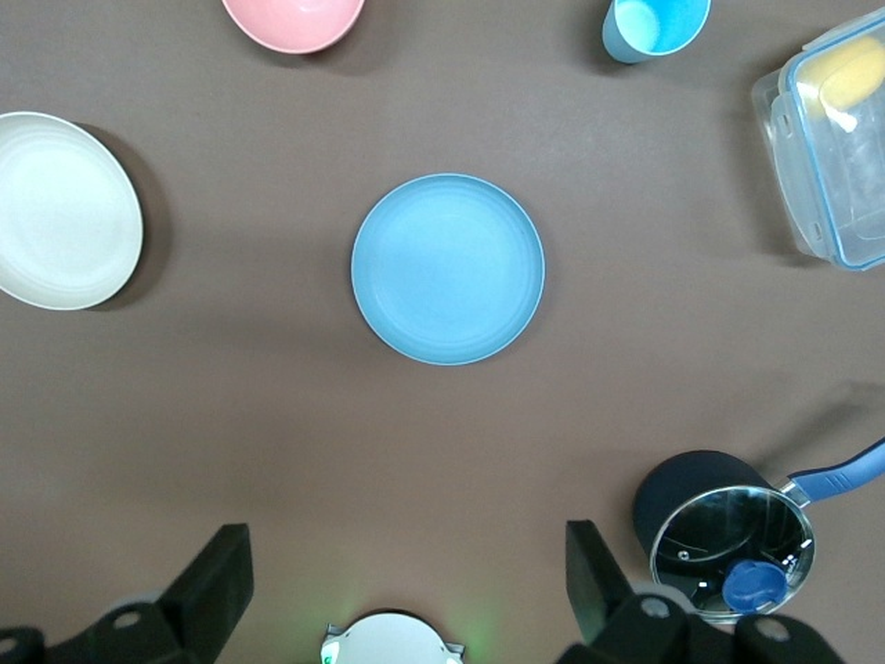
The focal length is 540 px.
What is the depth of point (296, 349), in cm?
60.5
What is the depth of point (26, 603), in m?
0.71
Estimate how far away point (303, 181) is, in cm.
55.6
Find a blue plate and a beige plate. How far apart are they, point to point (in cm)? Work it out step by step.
Blue plate: at (447, 270), depth ≈ 57.2 cm
Beige plate: at (62, 208), depth ≈ 55.9 cm
Gap across the image ≈ 41.1 cm
Depth gap = 57.2 − 55.9 = 1.3 cm
Straight-line distance = √(gap across the image² + depth gap²) = √(41.1² + 1.3²) = 41.1 cm
